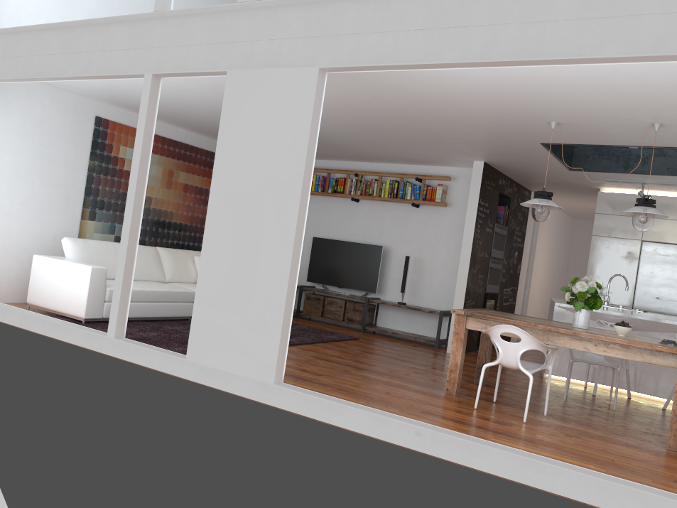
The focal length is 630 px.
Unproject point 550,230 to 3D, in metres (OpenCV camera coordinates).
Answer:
(3.91, -0.43, 11.64)

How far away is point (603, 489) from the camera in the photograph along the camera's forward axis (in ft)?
10.4

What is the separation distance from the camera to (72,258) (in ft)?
22.2

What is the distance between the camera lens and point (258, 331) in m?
4.21

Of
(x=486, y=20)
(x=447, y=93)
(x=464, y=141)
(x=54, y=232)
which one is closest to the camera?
(x=486, y=20)

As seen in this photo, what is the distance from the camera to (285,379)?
513 cm

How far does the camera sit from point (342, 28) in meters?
4.16

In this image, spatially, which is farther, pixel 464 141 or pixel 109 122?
pixel 109 122

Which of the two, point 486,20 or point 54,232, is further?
point 54,232

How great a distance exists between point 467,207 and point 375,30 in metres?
5.02

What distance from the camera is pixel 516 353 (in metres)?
4.90

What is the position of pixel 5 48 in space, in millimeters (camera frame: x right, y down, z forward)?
(-3256, -2006, 6145)

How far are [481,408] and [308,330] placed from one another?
11.5 ft

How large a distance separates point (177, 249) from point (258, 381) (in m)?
4.35

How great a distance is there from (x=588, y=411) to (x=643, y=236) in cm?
381

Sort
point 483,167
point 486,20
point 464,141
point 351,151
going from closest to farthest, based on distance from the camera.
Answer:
point 486,20
point 464,141
point 483,167
point 351,151

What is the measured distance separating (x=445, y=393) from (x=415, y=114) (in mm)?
2628

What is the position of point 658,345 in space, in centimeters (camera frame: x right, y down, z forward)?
(236, 68, 466)

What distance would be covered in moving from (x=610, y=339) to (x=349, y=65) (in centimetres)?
285

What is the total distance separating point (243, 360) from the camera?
4251 mm

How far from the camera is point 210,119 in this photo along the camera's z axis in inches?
311

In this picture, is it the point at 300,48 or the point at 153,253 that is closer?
the point at 300,48

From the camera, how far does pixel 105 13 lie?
25.1 ft
